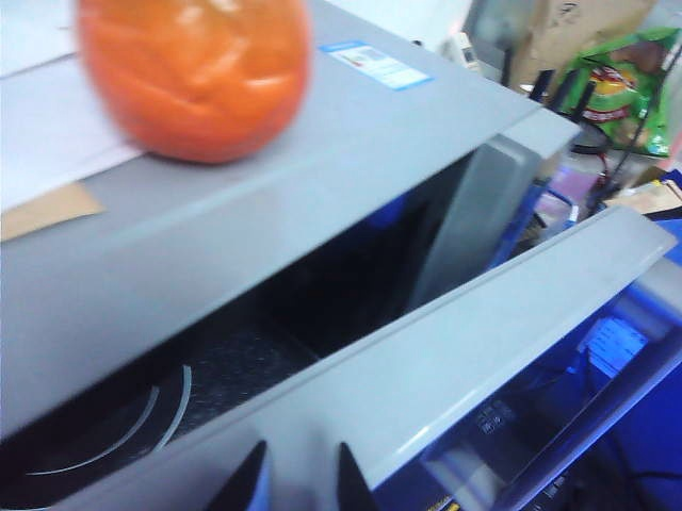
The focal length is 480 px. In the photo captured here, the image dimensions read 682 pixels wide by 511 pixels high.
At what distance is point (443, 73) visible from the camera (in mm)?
317

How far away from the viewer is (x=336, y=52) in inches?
11.73

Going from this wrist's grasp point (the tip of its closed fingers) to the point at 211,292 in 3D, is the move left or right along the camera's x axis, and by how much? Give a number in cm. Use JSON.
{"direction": "left", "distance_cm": 3.0}

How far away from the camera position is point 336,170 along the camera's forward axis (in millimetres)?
199

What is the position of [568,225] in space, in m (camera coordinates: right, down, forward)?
(0.243, -0.035, 0.541)

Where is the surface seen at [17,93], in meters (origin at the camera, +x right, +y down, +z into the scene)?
(-0.125, -0.062, 0.183)

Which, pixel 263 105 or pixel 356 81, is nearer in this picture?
pixel 263 105

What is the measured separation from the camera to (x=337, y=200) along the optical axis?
18.4 cm

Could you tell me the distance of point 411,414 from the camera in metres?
0.12

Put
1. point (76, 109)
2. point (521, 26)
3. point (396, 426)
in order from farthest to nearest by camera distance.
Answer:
1. point (521, 26)
2. point (76, 109)
3. point (396, 426)

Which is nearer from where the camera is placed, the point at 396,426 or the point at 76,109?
the point at 396,426

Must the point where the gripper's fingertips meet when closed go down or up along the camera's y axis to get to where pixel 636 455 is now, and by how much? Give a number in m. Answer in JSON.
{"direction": "down", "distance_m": 0.233}

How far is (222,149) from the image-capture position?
159 millimetres

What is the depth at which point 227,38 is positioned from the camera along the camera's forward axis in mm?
137

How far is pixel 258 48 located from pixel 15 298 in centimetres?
9.3

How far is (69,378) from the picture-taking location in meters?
0.11

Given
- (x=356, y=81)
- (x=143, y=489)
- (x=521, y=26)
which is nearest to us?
(x=143, y=489)

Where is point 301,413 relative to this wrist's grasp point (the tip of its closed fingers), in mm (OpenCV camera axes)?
(-2, -1, 19)

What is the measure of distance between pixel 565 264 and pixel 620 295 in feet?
0.08

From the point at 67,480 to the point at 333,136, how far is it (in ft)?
0.86

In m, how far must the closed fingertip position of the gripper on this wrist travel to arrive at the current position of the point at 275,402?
0.02

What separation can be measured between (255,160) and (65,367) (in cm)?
10.5

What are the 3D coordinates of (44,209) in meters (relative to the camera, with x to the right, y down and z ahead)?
(-0.090, -0.014, 0.143)

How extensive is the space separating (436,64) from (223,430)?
292 mm

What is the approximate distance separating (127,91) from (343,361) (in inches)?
3.97

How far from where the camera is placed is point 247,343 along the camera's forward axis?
391 mm

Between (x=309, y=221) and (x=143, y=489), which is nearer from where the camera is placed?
(x=143, y=489)
